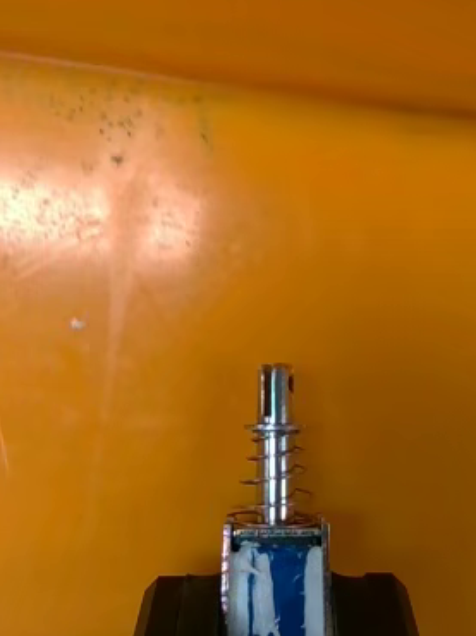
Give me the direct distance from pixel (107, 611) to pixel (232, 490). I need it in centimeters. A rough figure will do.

It comes to 3 centimeters.

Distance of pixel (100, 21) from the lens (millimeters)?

That's 99 millimeters.

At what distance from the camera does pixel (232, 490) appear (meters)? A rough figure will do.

Depth: 0.11 meters.

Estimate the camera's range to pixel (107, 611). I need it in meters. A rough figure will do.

About 0.11 meters.

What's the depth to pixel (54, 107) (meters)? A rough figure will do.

Looks like 0.12 meters.

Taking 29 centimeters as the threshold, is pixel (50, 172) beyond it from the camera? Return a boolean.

False

